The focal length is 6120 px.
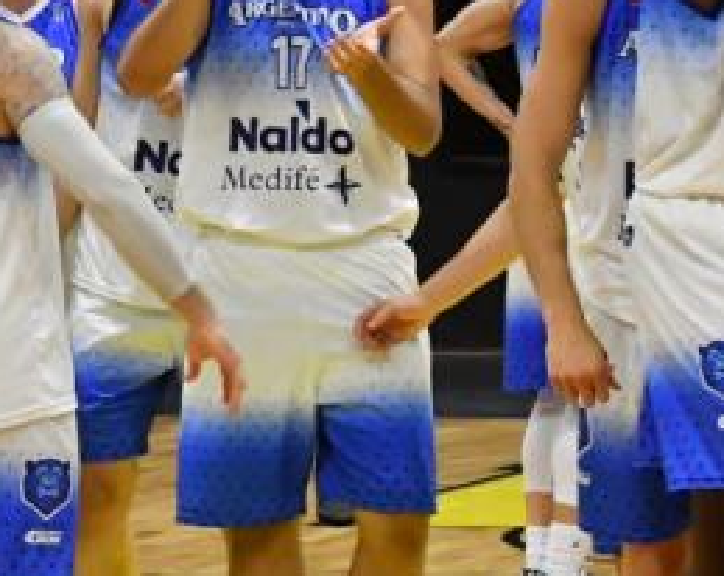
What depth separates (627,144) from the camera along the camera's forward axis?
10.5 meters

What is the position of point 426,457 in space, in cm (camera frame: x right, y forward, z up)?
(12, 1150, -32)

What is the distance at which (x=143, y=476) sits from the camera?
72.3 ft

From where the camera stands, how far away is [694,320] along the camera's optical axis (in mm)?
9566

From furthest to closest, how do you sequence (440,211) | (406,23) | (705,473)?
(440,211), (406,23), (705,473)

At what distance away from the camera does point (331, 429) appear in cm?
1154

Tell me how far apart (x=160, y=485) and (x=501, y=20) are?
5719mm

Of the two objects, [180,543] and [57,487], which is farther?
[180,543]

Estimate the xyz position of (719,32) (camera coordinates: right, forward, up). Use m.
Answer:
(0.56, 9.57, 0.40)

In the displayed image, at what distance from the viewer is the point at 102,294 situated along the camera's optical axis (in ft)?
40.6

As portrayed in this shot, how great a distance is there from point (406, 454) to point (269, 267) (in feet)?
1.44

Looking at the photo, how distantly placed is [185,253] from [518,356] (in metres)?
5.01

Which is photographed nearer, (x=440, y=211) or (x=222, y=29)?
(x=222, y=29)

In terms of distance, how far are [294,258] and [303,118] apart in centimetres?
26

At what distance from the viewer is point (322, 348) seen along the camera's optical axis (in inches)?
453

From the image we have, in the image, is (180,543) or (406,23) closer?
(406,23)

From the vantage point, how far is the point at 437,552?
1864 cm

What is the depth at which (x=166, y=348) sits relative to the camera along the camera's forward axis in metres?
12.4

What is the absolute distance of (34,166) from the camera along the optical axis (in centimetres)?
998

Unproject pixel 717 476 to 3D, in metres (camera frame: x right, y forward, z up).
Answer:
(0.55, 9.49, -0.29)

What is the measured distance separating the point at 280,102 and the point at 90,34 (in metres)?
1.07

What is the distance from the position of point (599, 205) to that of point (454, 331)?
1933cm

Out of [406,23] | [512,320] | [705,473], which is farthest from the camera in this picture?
[512,320]
